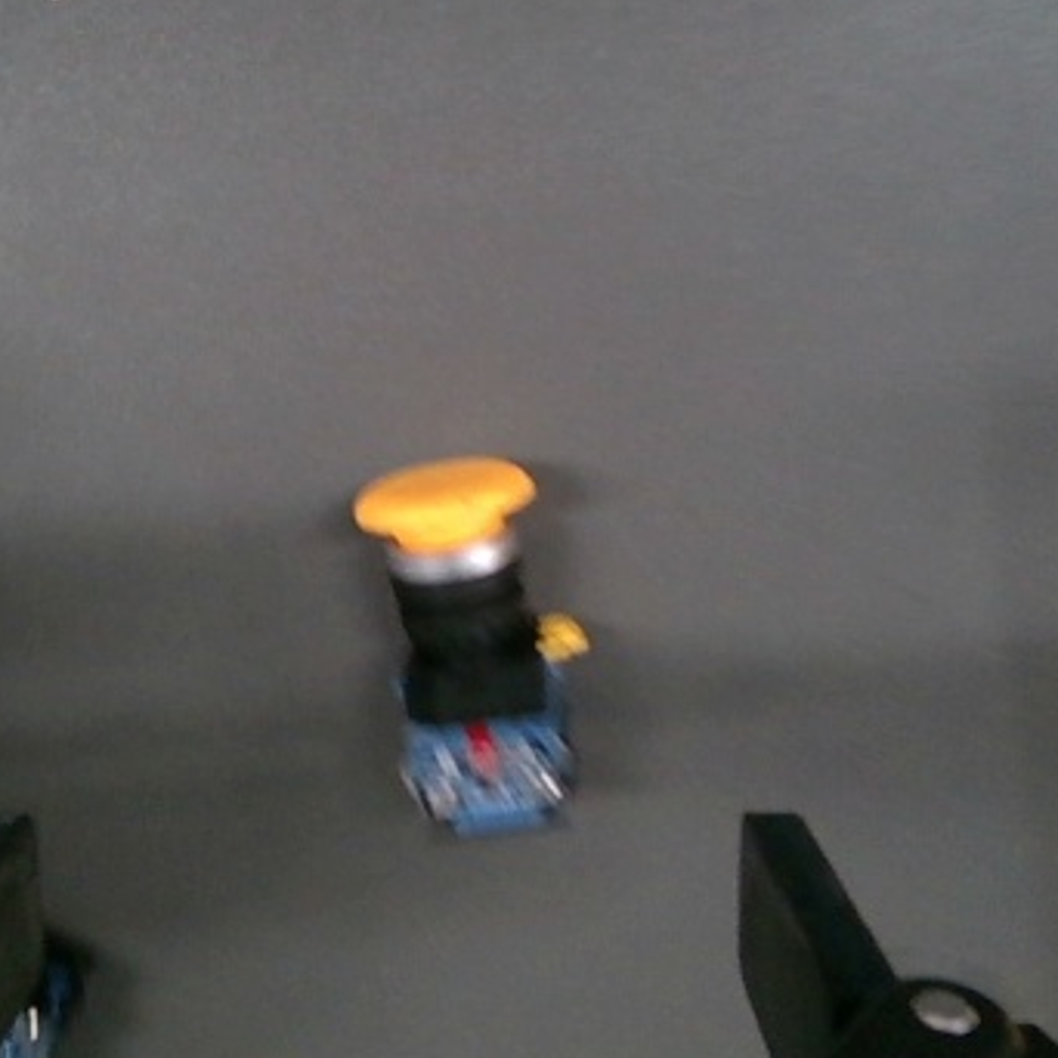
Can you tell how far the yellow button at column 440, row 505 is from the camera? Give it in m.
0.260 metres.
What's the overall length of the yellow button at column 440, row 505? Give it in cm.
3.8 centimetres.
